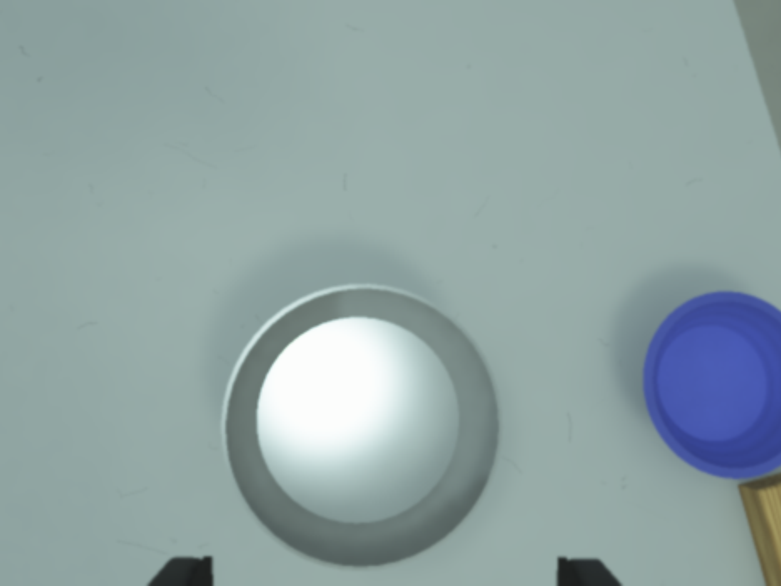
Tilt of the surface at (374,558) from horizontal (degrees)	82°
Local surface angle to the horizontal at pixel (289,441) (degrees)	0°
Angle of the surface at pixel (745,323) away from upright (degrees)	35°
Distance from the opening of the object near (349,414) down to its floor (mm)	29 mm
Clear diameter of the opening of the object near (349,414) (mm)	101 mm
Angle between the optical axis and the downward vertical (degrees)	9°
